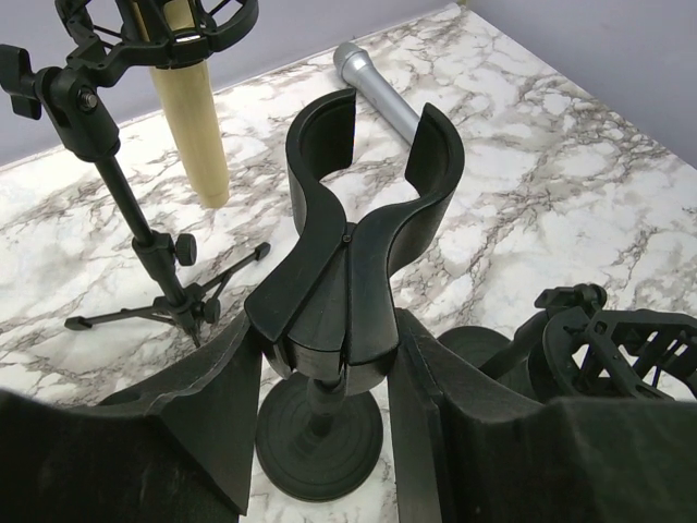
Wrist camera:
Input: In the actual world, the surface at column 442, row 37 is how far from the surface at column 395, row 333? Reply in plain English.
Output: Straight-line distance, the surface at column 442, row 37 to the surface at column 395, row 333: 72.8cm.
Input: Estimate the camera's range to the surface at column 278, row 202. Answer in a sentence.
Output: The distance between the lens and the surface at column 278, row 202 is 49.4cm.
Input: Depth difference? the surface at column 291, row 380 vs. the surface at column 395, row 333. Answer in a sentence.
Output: The offset in depth of the surface at column 291, row 380 relative to the surface at column 395, row 333 is 26.1cm.
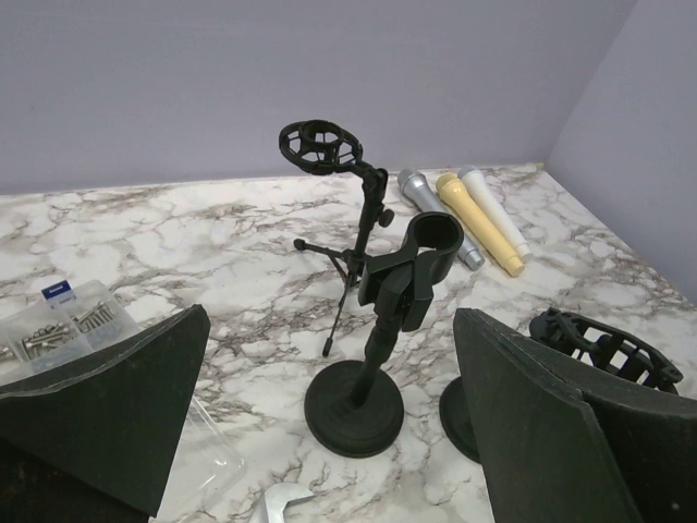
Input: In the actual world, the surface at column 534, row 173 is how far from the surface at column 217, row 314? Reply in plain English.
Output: Straight-line distance, the surface at column 534, row 173 to the surface at column 217, row 314: 75.6cm.
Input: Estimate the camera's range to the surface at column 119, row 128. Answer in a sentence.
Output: The distance between the lens and the surface at column 119, row 128 is 60.9cm.
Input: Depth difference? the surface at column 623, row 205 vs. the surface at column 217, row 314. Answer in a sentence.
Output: The offset in depth of the surface at column 623, row 205 relative to the surface at column 217, row 314 is 31.9cm.
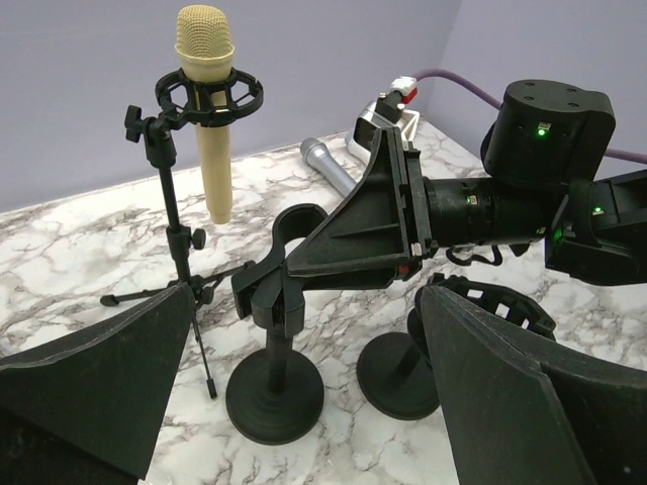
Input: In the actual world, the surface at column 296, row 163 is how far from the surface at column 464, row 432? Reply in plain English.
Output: Straight-line distance, the surface at column 296, row 163 to the surface at column 464, row 432: 69.8cm.
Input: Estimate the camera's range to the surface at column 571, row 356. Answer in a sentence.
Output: The distance between the lens and the surface at column 571, row 356 is 8.0cm.
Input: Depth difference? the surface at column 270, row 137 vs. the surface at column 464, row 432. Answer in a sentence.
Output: The offset in depth of the surface at column 270, row 137 relative to the surface at column 464, row 432 is 67.4cm.
